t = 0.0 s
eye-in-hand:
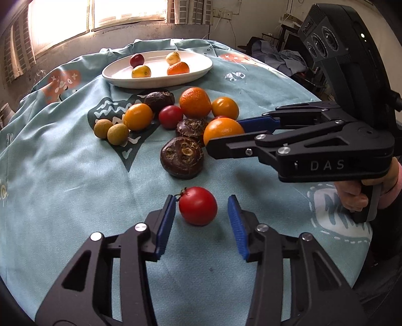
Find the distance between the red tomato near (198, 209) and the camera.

Roughly 10.9 centimetres from the viewpoint.

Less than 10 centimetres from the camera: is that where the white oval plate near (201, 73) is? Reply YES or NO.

NO

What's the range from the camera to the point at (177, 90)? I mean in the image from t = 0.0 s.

Around 25.0 centimetres.

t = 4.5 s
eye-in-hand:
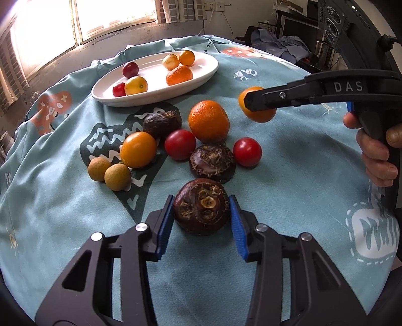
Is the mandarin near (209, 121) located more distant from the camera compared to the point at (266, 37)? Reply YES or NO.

NO

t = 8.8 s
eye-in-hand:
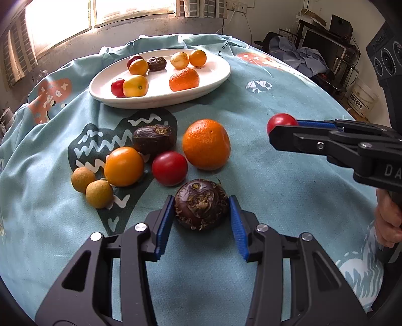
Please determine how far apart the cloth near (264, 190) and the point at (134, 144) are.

The distance is about 13.0 centimetres.

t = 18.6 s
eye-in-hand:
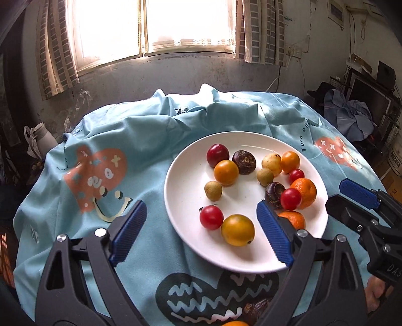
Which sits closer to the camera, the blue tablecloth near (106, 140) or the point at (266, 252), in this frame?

It looks like the point at (266, 252) is nearer.

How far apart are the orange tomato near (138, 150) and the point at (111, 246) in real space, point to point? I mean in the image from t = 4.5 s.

It comes to 9.6 centimetres.

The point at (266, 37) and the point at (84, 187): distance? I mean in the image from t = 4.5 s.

approx 134.8 centimetres

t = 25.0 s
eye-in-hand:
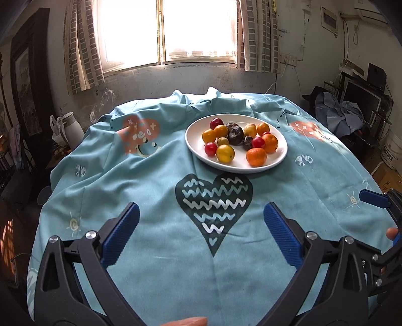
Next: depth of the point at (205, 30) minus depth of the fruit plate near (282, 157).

By about 51.6 centimetres.

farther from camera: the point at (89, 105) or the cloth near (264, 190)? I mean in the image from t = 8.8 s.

The point at (89, 105) is deeper.

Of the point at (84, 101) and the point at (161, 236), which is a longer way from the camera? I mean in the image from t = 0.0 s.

Probably the point at (84, 101).

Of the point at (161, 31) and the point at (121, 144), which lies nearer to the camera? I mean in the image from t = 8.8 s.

It's the point at (121, 144).

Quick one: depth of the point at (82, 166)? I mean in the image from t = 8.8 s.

Estimated at 13.7 centimetres.

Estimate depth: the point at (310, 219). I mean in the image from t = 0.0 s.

It's about 12.5 centimetres away.

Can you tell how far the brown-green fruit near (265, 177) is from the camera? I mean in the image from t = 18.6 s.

22.4 centimetres.

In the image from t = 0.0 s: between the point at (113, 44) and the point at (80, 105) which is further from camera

That would be the point at (113, 44).

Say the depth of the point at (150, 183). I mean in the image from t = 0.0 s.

I'd estimate 14.3 centimetres.

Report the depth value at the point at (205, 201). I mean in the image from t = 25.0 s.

Estimated at 25.9 centimetres.

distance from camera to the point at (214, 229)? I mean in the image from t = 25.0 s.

Around 22.5 centimetres.

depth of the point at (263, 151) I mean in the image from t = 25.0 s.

That's 30.7 centimetres.

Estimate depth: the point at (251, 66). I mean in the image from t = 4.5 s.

27.9 centimetres from the camera.

